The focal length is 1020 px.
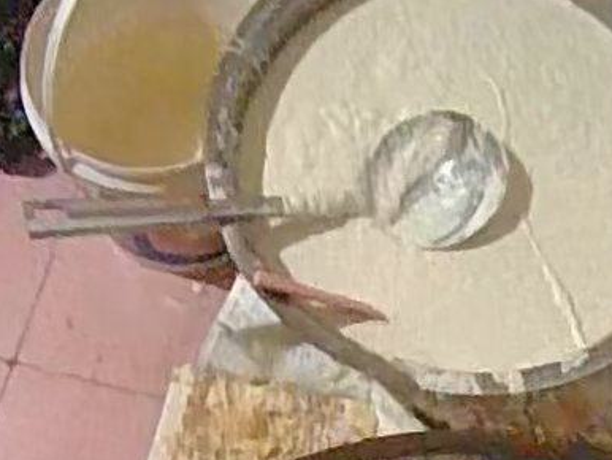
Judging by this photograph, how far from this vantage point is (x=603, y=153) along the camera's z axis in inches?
32.62

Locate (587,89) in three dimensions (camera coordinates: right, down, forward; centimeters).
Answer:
(22.9, -11.4, 83.5)

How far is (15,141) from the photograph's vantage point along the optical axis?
1.560 m

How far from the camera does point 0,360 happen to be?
1464mm

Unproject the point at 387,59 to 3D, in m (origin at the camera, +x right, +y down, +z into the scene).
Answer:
(0.069, -0.143, 0.863)

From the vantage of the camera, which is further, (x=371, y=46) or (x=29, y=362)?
(x=29, y=362)

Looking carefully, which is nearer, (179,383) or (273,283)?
(273,283)

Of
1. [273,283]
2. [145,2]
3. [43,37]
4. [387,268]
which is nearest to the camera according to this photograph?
[273,283]

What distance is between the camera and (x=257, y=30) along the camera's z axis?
32.45 inches

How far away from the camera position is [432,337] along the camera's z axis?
814mm

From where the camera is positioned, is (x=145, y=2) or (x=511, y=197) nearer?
(x=511, y=197)

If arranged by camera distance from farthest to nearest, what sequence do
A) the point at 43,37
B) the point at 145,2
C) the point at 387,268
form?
the point at 145,2 > the point at 43,37 > the point at 387,268

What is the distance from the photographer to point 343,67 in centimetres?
86.3

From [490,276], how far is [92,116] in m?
0.965

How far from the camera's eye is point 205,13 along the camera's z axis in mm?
1416

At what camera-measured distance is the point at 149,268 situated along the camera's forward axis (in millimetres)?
1509

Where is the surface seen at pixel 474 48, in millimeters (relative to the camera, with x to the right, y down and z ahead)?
(141, -151, 860)

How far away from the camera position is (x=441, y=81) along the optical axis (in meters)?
0.865

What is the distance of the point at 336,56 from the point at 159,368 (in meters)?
0.723

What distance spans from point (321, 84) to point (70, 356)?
763mm

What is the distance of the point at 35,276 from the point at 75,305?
0.077 m

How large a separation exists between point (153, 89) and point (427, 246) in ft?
2.827

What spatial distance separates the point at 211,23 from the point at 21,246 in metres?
0.437
